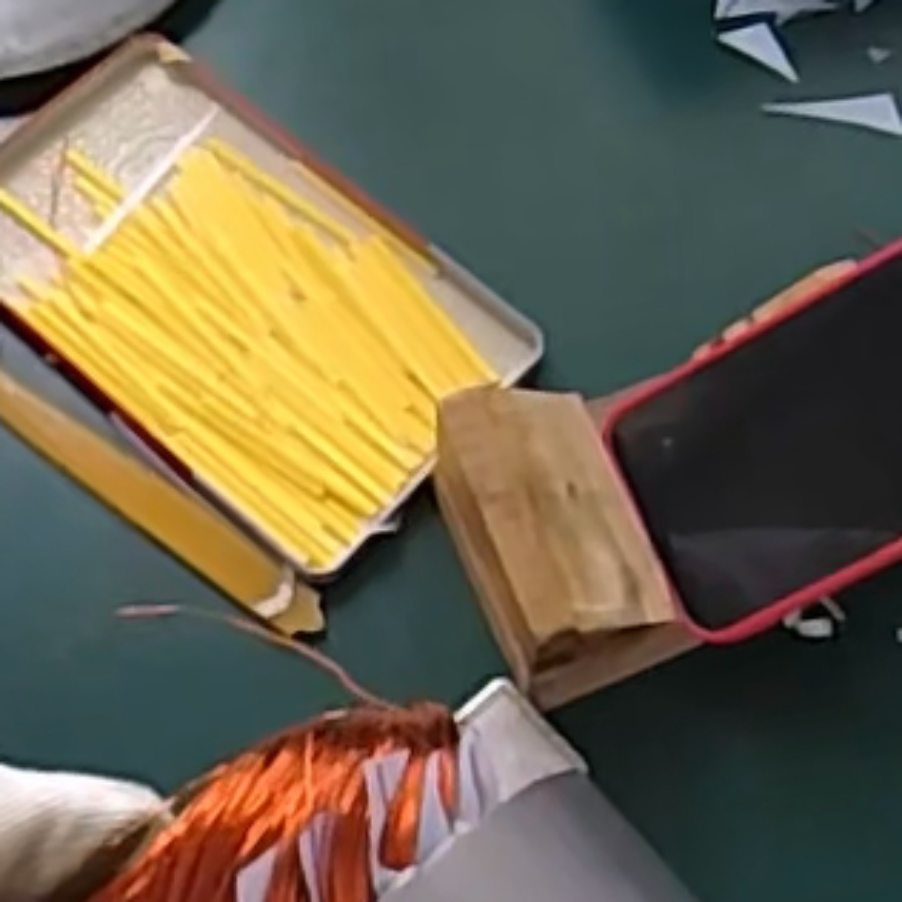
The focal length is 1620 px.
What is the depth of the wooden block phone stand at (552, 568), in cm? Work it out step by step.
Opposite edges: (473, 390), (614, 685)
True span ≈ 9.9 cm
Span in pixels = √((614 − 473)² + (685 − 390)²) = 327 px
Depth = focal length × true span ÷ span in pixels = 1620 × 9.9 ÷ 327 = 49.0 cm
